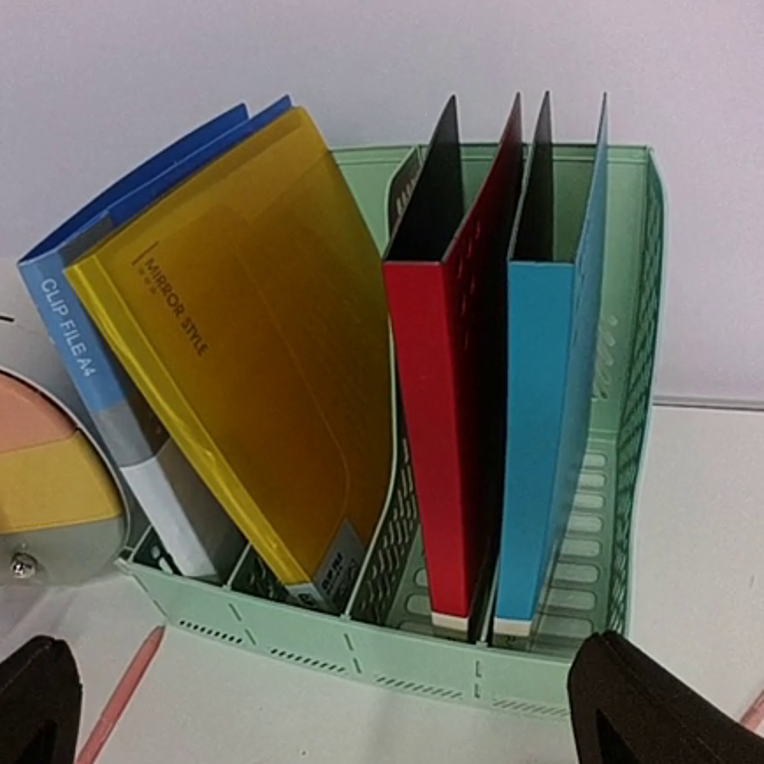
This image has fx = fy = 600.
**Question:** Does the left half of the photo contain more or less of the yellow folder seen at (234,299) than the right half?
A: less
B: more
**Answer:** B

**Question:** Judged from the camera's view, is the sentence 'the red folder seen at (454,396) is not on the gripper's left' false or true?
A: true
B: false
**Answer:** A

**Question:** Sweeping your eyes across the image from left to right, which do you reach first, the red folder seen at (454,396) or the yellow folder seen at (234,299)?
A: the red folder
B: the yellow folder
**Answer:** B

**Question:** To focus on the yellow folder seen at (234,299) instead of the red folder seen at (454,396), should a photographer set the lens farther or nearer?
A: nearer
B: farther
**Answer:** B

